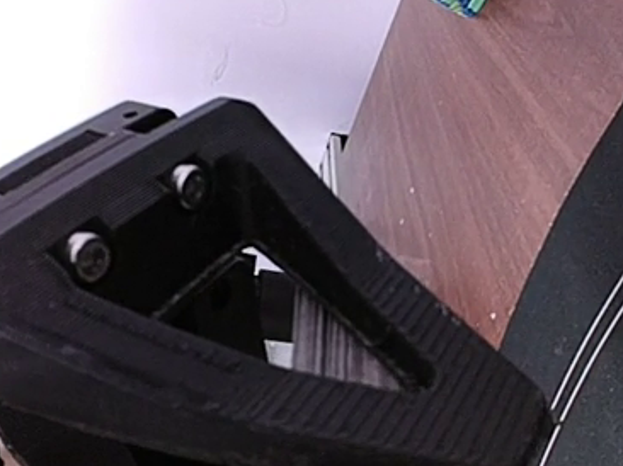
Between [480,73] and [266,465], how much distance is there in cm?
26.8

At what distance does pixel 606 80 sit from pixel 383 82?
30.9 centimetres

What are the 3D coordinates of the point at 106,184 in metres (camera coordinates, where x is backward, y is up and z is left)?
(-0.087, 0.008, 0.032)

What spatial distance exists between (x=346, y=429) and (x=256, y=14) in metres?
0.53

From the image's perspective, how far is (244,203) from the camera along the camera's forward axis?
0.332ft

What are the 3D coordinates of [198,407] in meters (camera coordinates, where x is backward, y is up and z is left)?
(-0.067, -0.021, 0.014)

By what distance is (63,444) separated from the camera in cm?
9.8

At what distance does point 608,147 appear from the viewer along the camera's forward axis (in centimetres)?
17.3

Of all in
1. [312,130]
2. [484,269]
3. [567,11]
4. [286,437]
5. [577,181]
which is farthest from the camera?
[312,130]

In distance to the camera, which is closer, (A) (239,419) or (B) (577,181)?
(A) (239,419)

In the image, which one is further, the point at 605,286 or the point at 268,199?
the point at 605,286

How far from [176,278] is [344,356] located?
0.03 metres

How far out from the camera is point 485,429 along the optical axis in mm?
70

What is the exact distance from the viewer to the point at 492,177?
0.26 metres

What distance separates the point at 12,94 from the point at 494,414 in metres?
0.70

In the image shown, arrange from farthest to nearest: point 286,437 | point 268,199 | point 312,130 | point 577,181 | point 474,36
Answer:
point 312,130
point 474,36
point 577,181
point 268,199
point 286,437

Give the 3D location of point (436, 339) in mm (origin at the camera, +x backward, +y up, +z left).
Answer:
(-80, -15, -18)

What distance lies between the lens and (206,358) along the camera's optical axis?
7.2cm

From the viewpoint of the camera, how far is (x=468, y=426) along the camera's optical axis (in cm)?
7.0

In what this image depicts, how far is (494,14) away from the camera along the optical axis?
0.931 feet

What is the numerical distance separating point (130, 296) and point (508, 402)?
59mm

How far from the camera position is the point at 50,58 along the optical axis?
588 mm
